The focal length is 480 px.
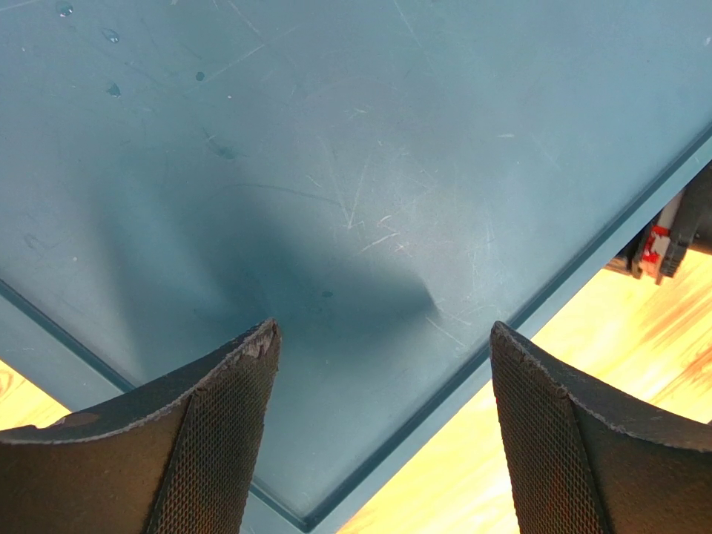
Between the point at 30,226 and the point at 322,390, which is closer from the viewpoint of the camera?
the point at 30,226

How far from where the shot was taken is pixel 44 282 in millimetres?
133

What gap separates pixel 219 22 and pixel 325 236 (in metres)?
0.07

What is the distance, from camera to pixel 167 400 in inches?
3.44

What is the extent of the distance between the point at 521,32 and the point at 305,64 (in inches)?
2.94

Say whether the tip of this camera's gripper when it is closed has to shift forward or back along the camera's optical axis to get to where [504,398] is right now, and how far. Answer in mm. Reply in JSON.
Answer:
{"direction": "back", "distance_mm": 23}

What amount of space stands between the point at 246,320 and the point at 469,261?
0.255 feet

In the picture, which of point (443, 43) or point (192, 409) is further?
point (443, 43)

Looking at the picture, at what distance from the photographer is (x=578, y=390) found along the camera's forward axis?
0.297 feet

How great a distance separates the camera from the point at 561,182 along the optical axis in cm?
17.1

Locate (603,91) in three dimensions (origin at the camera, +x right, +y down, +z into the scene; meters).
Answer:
(0.090, -0.064, 0.169)

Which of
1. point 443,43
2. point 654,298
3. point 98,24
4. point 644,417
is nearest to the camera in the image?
point 644,417

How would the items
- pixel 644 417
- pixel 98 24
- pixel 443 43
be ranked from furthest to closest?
pixel 443 43 > pixel 98 24 > pixel 644 417

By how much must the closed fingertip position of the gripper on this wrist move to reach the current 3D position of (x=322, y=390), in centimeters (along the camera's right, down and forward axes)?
(-1.9, 2.1, 1.3)

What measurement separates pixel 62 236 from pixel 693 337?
0.48 meters

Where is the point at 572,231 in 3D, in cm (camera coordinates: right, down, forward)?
(8.1, -1.3, 17.6)

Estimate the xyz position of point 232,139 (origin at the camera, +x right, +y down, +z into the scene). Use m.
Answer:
(-0.035, -0.037, 0.140)

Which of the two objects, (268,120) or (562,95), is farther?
(562,95)

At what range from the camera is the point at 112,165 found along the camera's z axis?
13.3cm

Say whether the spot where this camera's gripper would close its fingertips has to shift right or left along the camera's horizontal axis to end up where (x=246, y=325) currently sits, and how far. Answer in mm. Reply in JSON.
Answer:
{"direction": "left", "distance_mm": 41}

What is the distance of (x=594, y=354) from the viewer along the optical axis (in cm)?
38.5

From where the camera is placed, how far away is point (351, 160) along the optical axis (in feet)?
0.49

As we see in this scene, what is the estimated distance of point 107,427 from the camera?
0.239ft

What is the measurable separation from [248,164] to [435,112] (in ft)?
0.20

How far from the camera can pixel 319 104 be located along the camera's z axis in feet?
0.47

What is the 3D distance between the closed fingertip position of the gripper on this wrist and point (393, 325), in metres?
0.02
